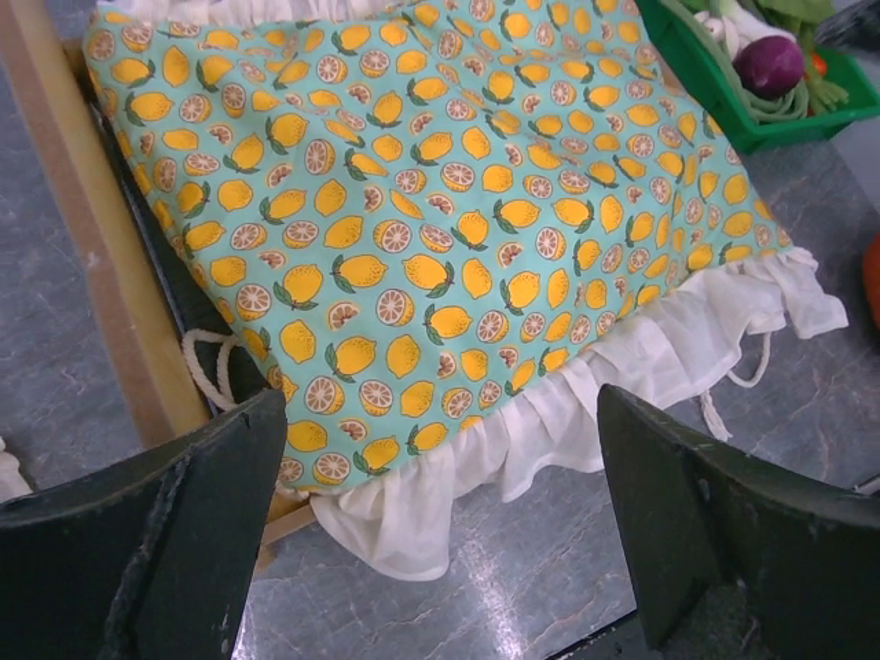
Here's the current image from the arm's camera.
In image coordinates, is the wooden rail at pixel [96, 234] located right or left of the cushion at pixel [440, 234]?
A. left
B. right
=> A. left
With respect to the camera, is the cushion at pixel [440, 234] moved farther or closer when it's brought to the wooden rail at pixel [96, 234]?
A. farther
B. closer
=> B. closer
